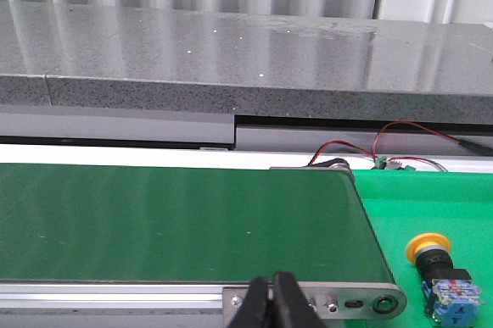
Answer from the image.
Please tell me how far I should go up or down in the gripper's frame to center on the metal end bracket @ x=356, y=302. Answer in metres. The up/down move of the end effector in its own frame that lines it up with the metal end bracket @ x=356, y=302 is 0.081 m down.
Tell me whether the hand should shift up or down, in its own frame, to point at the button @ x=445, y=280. To aim directly at the button @ x=445, y=280, the end effector must shift, in its own frame, down.
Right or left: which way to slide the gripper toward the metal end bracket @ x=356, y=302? It's right for the metal end bracket @ x=356, y=302.
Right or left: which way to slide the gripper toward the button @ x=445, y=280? It's right for the button @ x=445, y=280.
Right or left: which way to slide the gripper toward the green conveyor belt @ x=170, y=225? It's left for the green conveyor belt @ x=170, y=225.
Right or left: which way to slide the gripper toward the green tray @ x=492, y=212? It's right for the green tray @ x=492, y=212.
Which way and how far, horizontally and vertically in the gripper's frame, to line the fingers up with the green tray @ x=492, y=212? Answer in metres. In gripper coordinates, pointing the fingers straight at the green tray @ x=492, y=212 calls for a shift of 0.233 m right and 0.102 m down.
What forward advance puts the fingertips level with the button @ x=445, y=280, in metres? Around 0.172 m to go.
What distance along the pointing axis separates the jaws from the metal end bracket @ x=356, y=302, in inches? About 4.6 in along the axis.
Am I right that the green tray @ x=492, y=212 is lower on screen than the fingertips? No.
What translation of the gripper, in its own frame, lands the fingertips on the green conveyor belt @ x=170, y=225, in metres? Shift 0.074 m left, 0.056 m down and 0.177 m forward.
